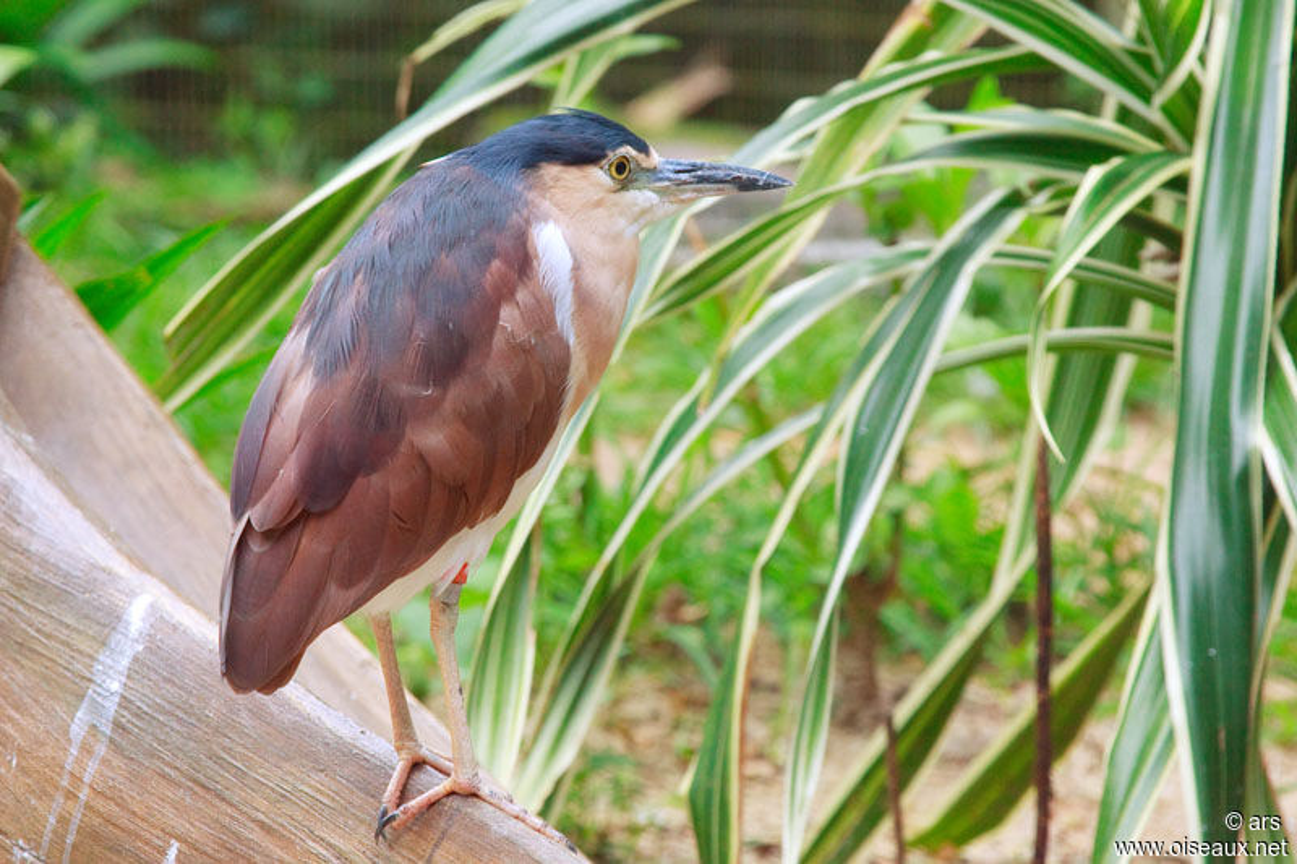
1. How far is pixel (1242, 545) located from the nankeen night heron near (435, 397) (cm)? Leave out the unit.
37.8
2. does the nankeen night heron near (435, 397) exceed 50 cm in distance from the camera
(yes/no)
Yes.
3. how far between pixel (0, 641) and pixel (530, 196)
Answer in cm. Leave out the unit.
33.3
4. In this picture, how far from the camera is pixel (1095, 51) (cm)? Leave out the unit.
123.7
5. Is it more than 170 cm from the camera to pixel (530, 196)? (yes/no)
No.
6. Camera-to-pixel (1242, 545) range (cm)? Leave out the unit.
103.0
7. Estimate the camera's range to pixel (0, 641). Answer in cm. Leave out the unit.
107.3
